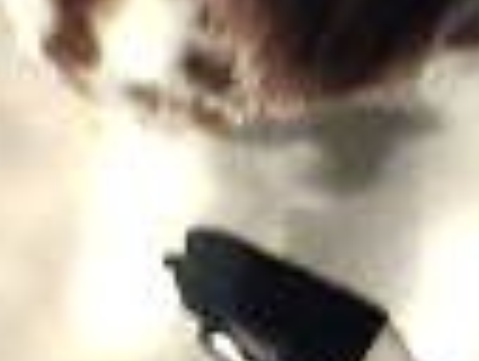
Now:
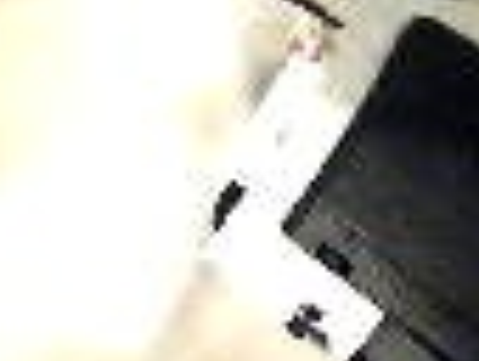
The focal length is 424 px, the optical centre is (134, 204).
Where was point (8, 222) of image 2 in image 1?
out of view
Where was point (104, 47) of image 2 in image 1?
[101, 243]
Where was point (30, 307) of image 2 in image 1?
out of view
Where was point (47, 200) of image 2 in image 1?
out of view
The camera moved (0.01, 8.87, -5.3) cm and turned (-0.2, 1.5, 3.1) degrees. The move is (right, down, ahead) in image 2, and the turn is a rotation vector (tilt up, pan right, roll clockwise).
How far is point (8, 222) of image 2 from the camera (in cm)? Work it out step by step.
Match in image 1: out of view, so can't triangulate
Depth by eye: about 23.8 cm
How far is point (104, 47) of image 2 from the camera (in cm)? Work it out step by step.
Match in image 1: (101, 243)
Lens distortion: too large to triangulate
Depth by eye: about 19.7 cm
